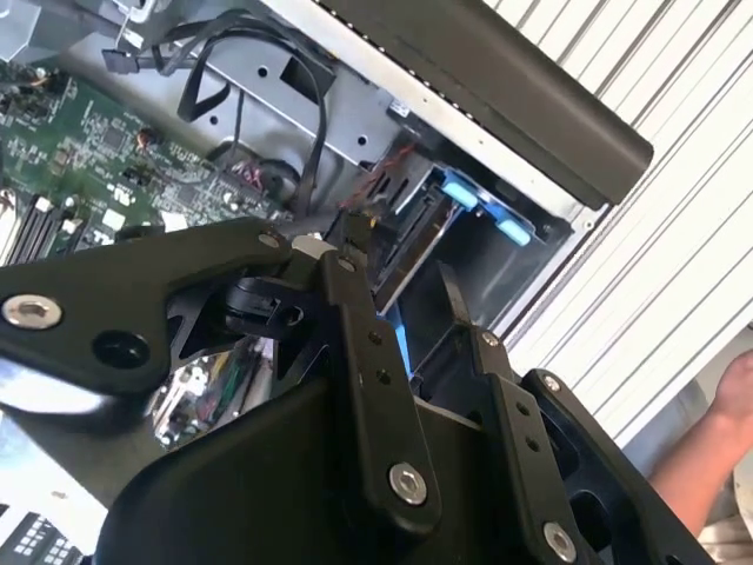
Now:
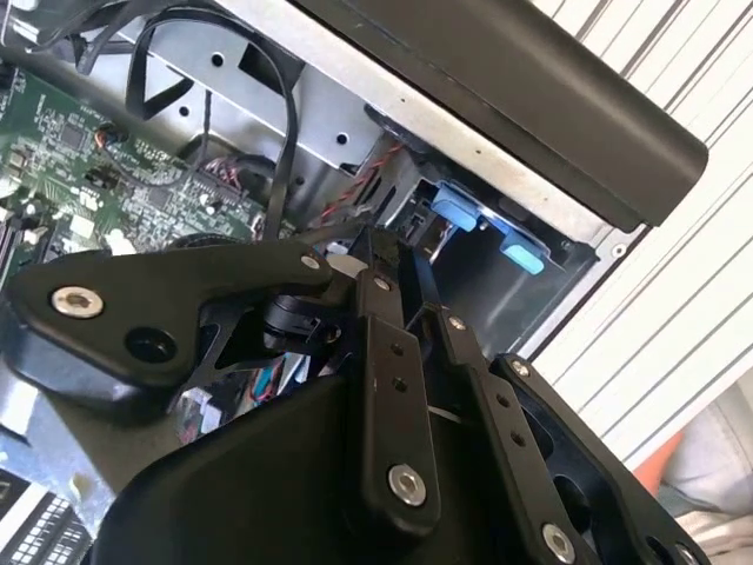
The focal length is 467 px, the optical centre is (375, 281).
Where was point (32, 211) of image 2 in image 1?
[70, 203]
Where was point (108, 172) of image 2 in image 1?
[143, 171]
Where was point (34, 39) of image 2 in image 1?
[139, 46]
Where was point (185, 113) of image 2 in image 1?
[215, 122]
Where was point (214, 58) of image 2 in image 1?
[260, 70]
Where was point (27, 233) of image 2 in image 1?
[66, 223]
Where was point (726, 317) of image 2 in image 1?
[685, 317]
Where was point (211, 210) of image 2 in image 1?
[234, 207]
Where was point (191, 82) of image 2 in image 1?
[227, 94]
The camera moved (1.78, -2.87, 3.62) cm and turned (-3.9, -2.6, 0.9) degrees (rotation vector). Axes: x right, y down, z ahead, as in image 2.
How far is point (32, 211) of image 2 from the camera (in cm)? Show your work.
Match in image 1: (70, 203)
Lens distortion: small
With the camera's turn undone = (70, 203) rotated by (3.9, 2.6, -0.9) degrees = (94, 177)
Shift in x = 94 - 32 = 62 px
Pixels from centre = 94 - 375 = -281 px
Depth = (focal length * move right - pixels from centre * move ahead) / shift = (467 * 1.78 - (-281) * 3.62) / 62 = (831.26 - (-1017.22)) / 62 = 1848.48 / 62 = 29.8 cm
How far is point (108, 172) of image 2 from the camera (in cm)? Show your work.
Match in image 1: (143, 171)
Lens distortion: small
With the camera's turn undone = (143, 171) rotated by (3.9, 2.6, -0.9) degrees = (163, 143)
Shift in x = 163 - 108 = 55 px
Pixels from centre = 163 - 375 = -212 px
Depth = (focal length * move right - pixels from centre * move ahead) / shift = (467 * 1.78 - (-212) * 3.62) / 55 = (831.26 - (-767.44)) / 55 = 1598.7 / 55 = 29.1 cm
